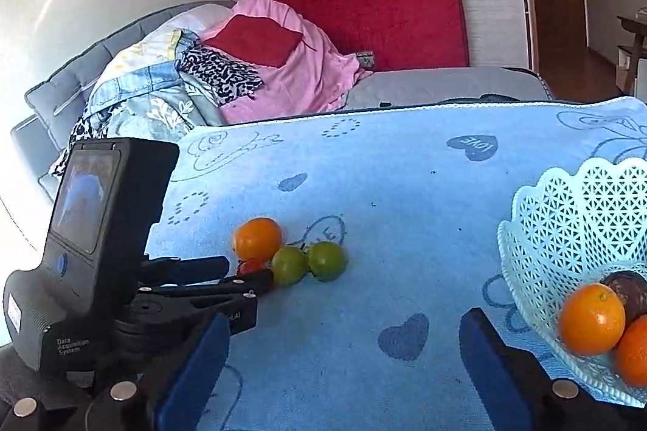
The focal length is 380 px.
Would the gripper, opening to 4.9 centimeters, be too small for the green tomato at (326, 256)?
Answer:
no
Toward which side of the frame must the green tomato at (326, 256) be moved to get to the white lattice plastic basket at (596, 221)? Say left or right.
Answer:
right
